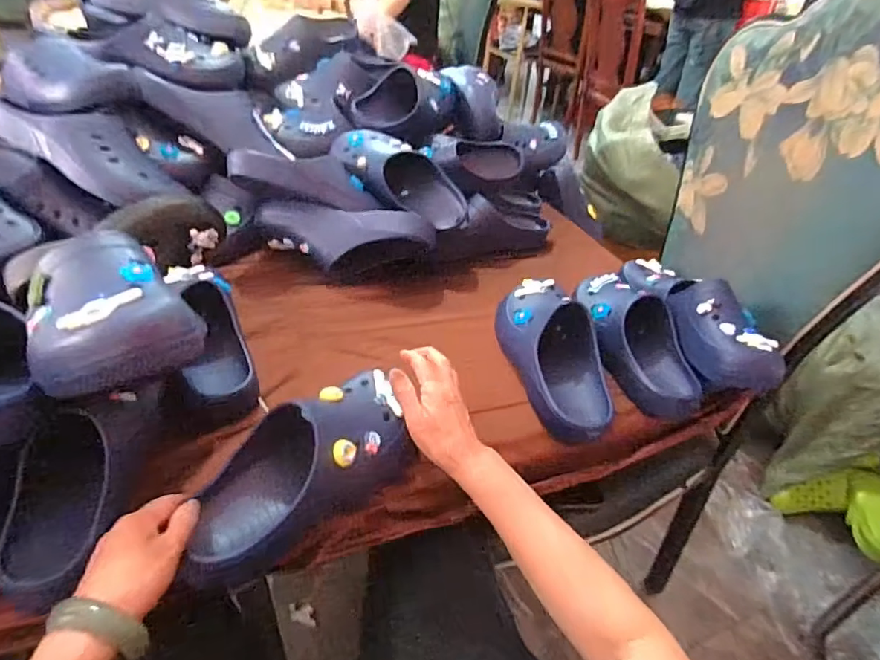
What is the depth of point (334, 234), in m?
0.811
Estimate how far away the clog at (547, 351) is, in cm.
71.4
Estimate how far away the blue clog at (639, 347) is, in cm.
75.8
